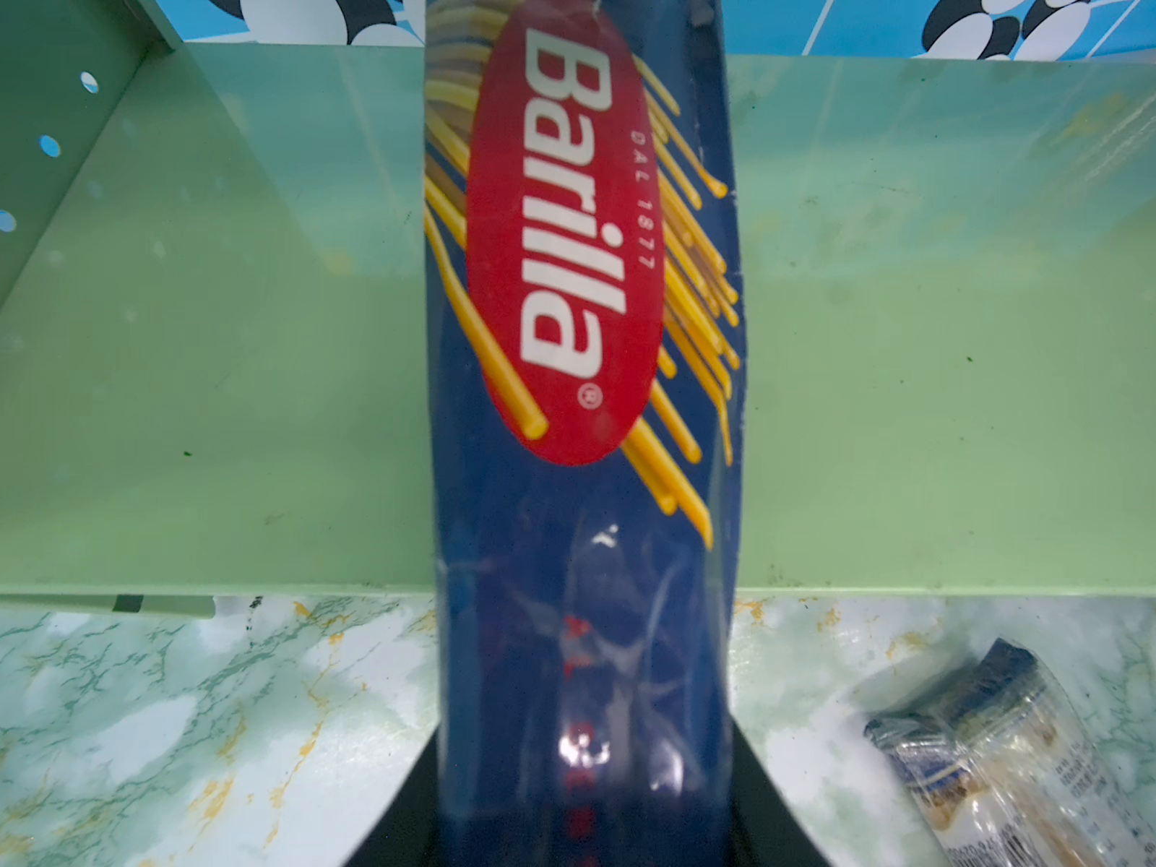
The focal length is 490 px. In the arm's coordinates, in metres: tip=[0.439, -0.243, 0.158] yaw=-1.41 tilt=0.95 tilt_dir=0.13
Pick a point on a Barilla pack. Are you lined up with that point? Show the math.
Barilla pack: at (581, 224)
Where the gripper would land, going straight down: (576, 683)
Gap right in the picture ≈ -0.001 m
Gap up in the picture ≈ 0.059 m
Picture right, in the arm's axes = (cos(yaw), sin(yaw)) = (cos(-1.41), sin(-1.41)) = (0.160, -0.987)
Picture up, in the arm's axes = (-sin(yaw), cos(yaw)) = (0.987, 0.160)
Move = gap right * picture right + gap up * picture up = -0.001 * (0.160, -0.987) + 0.059 * (0.987, 0.160) = (0.058, 0.010) m
Target = tip + move = (0.439, -0.243) + (0.058, 0.010) = (0.497, -0.233) m
Length of the move = sqrt(0.058^2 + 0.010^2) = 0.059 m
Lined up (within 0.02 m)? 0.059 >= 0.02, so no
